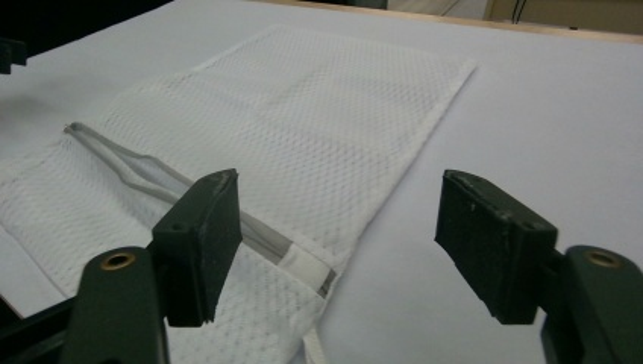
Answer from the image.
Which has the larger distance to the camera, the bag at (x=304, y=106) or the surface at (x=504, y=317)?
Checking the bag at (x=304, y=106) against the surface at (x=504, y=317), the farther from the camera turns out to be the bag at (x=304, y=106).

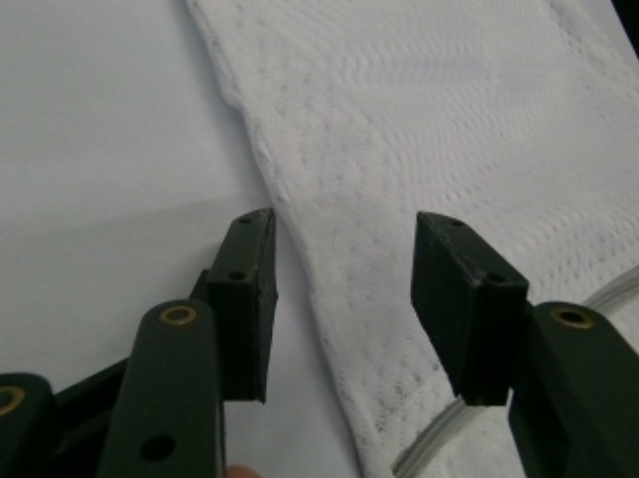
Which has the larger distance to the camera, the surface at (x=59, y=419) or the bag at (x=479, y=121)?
Checking the surface at (x=59, y=419) against the bag at (x=479, y=121), the farther from the camera turns out to be the bag at (x=479, y=121).

